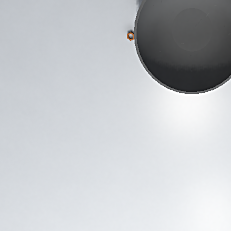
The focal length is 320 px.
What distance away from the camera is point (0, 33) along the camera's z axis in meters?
0.50

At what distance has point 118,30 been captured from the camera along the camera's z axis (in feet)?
1.50

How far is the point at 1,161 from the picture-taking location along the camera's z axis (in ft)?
1.95

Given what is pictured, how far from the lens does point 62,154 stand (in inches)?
22.16

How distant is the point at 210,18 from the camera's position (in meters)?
0.42

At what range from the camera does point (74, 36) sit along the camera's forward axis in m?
0.48
